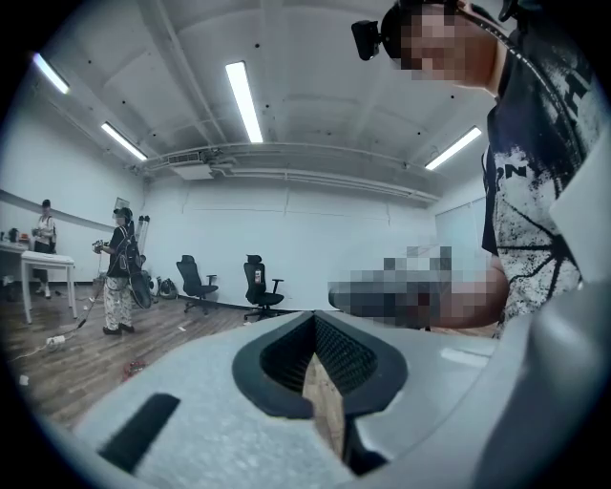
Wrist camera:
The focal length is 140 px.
Operator: Range to the spot at (327, 308)? Round it. Tell me briefly.
Robot: About 9 ft from the camera.
Operator: How much farther away does the spot at (419, 231) sit than the spot at (331, 135)? Round it. Tell me briefly.
Robot: Approximately 2 ft.
Operator: Is the spot at (229, 309) in excess of 5.5 ft from the lens?
Robot: yep
Operator: From where this photo was taken, how far away is the spot at (247, 182)? Round it. Tell me briefly.
Robot: About 10 ft.
Operator: So how far away from us is the spot at (221, 180) in this picture? Round it. Tell me briefly.
Robot: Roughly 10 ft.
